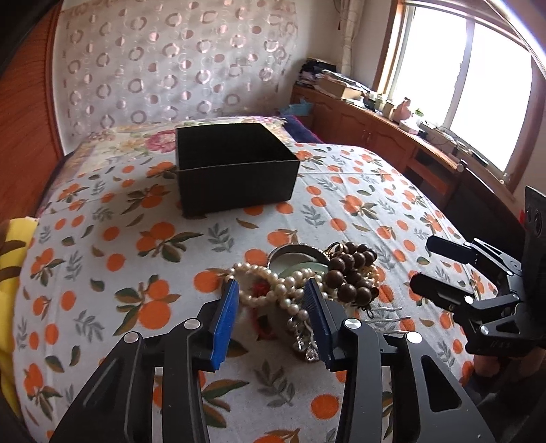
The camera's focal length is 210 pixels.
> At what distance from the camera does the spot at <207, 107> appear, in centimeters? Digits only.
173
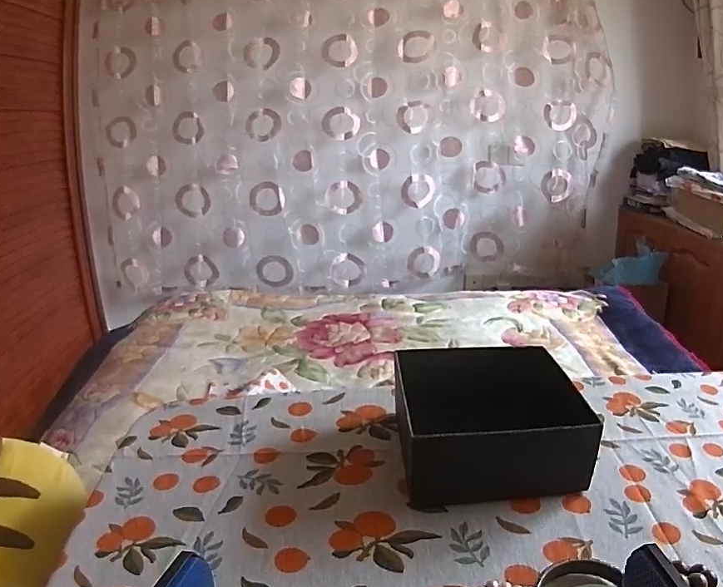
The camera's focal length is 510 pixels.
> At what distance from the camera does the spot at <668, 358> appear, in centimeters? Digits only.
110
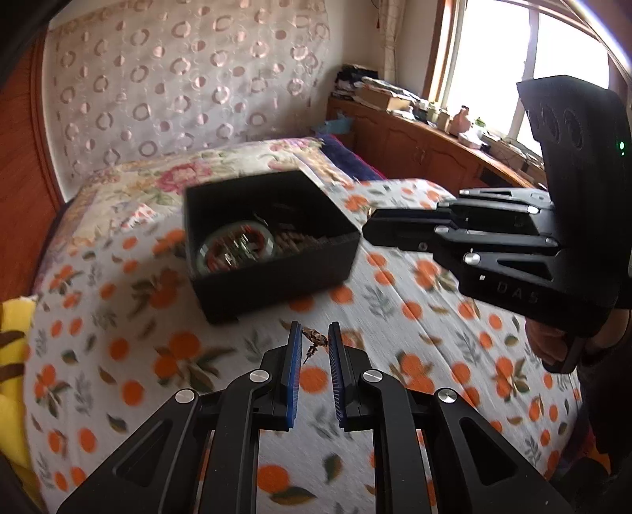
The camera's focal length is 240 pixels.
> At what distance from the camera does the spot at <480, 132> appear, in centimeters? Digits only.
114
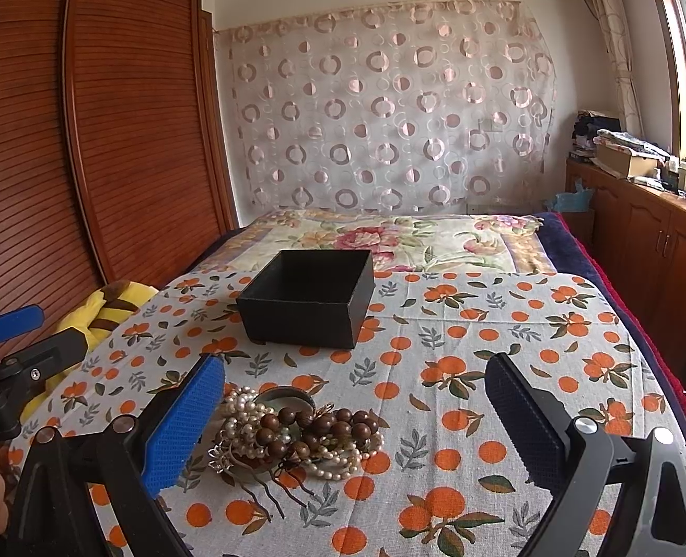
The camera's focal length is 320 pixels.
> At what distance from the camera does the spot at <560, 145> appear, in centimeters? Digits only.
169
